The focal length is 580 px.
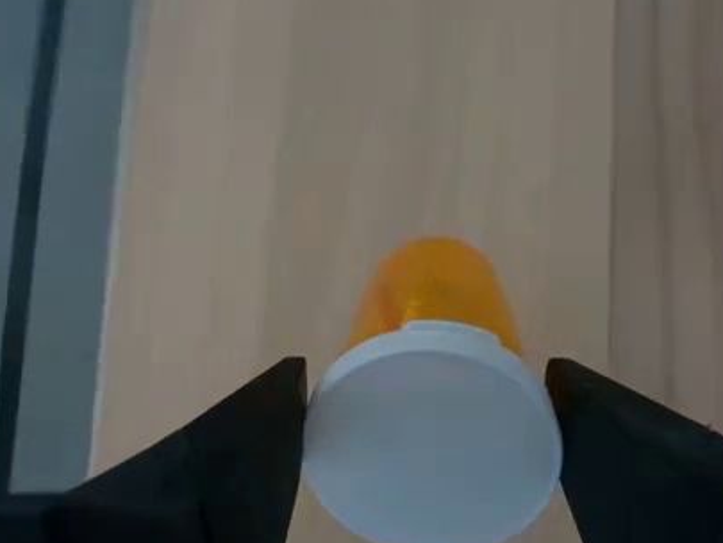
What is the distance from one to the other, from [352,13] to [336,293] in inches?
4.24

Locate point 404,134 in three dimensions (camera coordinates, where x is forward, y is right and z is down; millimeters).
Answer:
(210, 16, -49)

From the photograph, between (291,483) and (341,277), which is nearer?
(291,483)

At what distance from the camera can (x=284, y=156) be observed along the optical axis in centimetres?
22.4

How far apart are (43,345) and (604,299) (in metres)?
1.461

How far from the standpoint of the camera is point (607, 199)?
18.6 cm

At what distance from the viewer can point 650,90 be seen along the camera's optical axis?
228 millimetres

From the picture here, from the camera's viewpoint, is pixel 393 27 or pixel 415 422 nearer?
pixel 415 422

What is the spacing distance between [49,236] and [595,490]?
1551 millimetres

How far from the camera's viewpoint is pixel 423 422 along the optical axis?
9.2 centimetres

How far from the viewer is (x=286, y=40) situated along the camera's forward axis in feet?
0.758

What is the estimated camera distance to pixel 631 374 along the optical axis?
0.707 feet

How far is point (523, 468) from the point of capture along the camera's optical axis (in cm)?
9.1

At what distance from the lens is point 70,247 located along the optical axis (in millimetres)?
1394

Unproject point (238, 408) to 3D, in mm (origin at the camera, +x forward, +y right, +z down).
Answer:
(82, -17, 19)

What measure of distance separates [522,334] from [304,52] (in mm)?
135

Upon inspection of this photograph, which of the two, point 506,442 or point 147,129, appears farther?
point 147,129

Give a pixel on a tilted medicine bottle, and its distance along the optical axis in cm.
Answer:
(431,426), 9.2 cm
